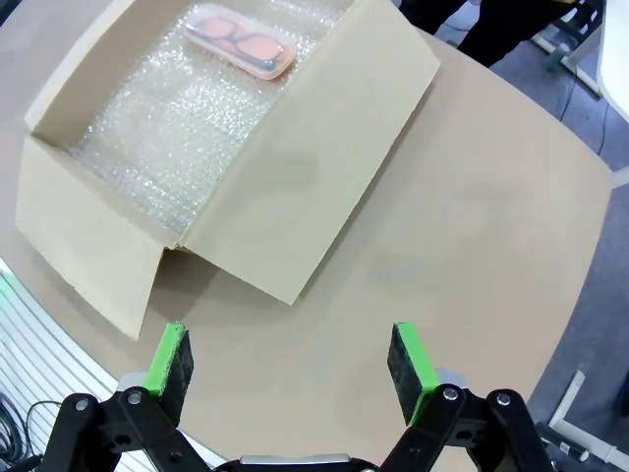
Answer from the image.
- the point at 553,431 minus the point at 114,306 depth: 28.0 inches
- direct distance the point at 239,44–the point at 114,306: 12.9 inches
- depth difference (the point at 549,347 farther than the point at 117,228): 3.0 inches
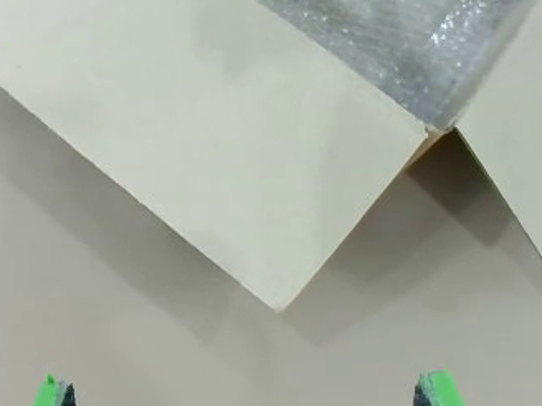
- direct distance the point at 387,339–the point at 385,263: 2.0 inches
